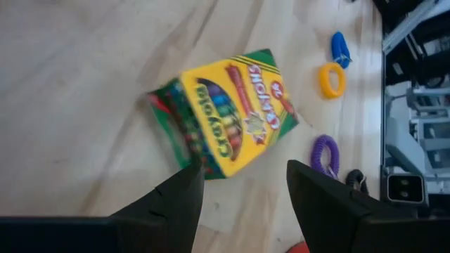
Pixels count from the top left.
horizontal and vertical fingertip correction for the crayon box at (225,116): 11 millimetres left and 11 millimetres up
